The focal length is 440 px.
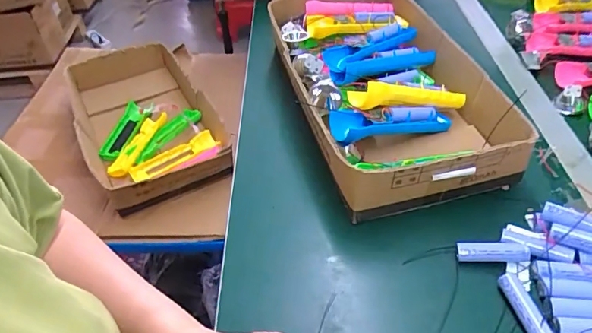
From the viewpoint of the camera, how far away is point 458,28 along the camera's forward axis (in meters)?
0.79

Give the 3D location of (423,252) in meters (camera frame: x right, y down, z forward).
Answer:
(0.132, 0.089, 0.454)

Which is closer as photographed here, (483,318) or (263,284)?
(483,318)

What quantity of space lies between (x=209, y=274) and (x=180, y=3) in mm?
2189

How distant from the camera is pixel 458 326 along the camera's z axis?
0.40 meters

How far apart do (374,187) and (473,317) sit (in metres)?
0.15

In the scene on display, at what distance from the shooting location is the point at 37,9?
178.5cm

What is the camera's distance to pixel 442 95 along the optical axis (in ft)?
1.85

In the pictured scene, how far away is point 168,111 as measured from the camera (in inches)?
35.06

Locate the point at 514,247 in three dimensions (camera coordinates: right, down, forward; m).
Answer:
(0.212, 0.078, 0.426)

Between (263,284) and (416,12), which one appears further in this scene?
(416,12)

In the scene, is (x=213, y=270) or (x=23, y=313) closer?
(x=23, y=313)

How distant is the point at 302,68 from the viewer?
2.030 ft

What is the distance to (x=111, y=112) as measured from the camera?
945 mm

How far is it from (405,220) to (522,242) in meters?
0.12

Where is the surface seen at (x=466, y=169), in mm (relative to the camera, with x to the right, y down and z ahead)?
(174, 3, 450)

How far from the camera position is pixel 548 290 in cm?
40.3

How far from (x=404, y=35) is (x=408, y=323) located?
0.43 m

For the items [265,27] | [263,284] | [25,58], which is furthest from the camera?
[25,58]

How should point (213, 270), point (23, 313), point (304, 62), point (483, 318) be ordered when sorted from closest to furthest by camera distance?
point (23, 313) < point (483, 318) < point (304, 62) < point (213, 270)

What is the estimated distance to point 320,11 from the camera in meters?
0.73

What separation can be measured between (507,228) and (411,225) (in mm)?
95

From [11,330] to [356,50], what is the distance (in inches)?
20.95
